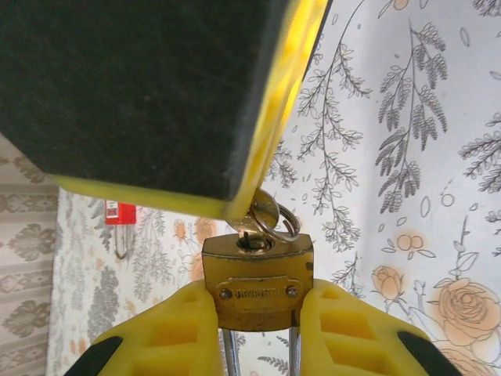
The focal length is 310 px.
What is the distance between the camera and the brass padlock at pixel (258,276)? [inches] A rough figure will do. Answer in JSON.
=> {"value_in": 3}
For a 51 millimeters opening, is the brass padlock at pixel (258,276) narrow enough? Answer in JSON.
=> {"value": true}
